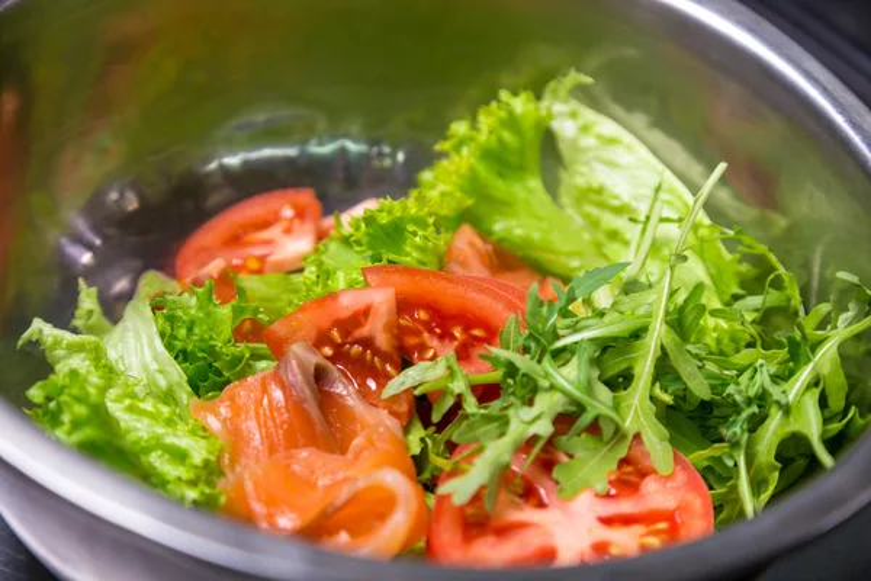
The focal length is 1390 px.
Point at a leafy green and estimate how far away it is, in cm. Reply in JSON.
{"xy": [125, 400], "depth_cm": 33.6}
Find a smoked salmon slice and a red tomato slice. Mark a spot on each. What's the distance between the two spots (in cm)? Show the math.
Smoked salmon slice: pixel (317, 459), depth ≈ 33.5 cm
Red tomato slice: pixel (575, 519), depth ≈ 32.1 cm
Difference in the image plane ≈ 6.2 cm
Depth difference = 33.5 - 32.1 = 1.4 cm
Straight-line distance = √(difference in the image plane² + depth difference²) = √(6.2² + 1.4²) = 6.4 cm
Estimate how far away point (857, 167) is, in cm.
38.8
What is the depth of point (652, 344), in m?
0.346
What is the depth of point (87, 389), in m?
0.327
